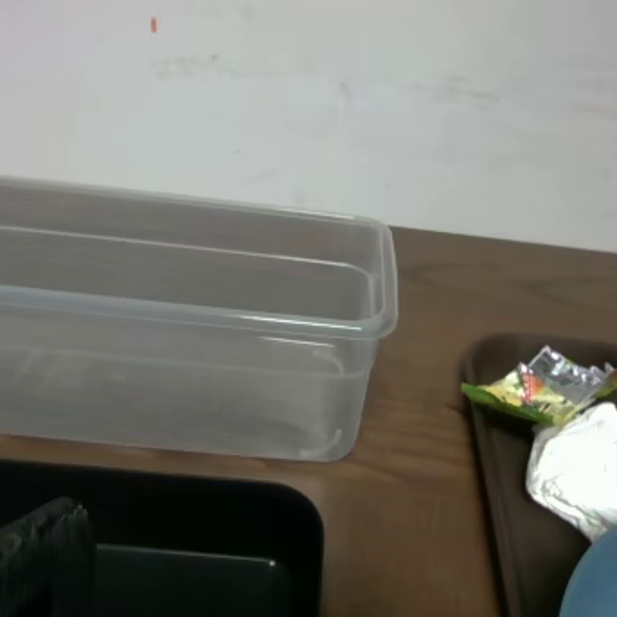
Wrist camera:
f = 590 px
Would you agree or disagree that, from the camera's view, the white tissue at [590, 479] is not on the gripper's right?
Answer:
disagree
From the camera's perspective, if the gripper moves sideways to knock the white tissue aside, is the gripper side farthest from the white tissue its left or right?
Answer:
left
